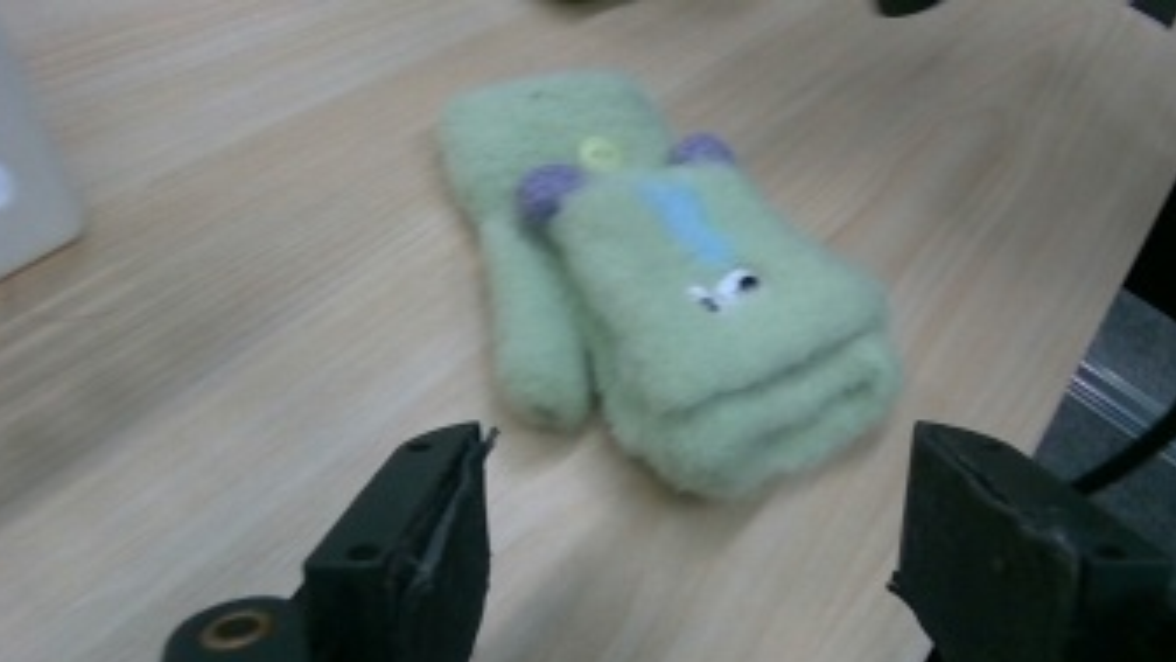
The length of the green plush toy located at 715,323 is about 0.115 m.
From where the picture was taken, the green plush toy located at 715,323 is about 0.148 m away.
